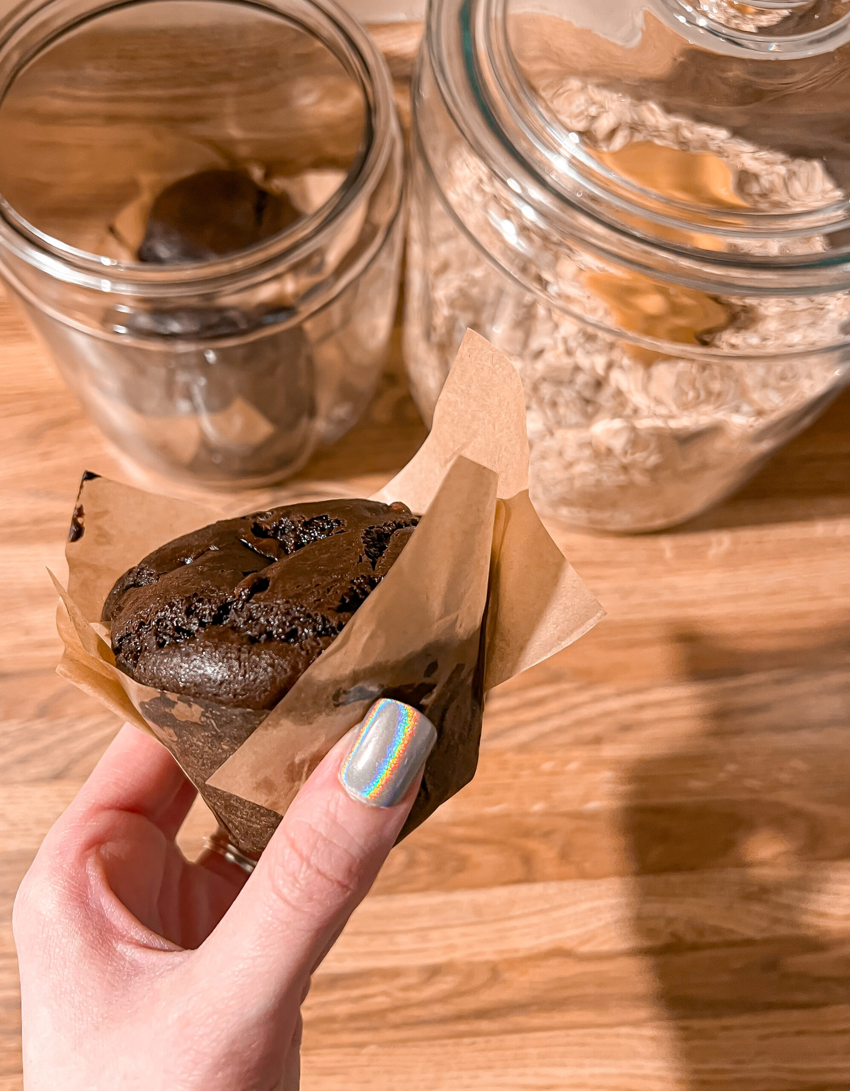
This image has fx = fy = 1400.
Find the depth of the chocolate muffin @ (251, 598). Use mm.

In this image, the depth of the chocolate muffin @ (251, 598) is roughly 256 millimetres.

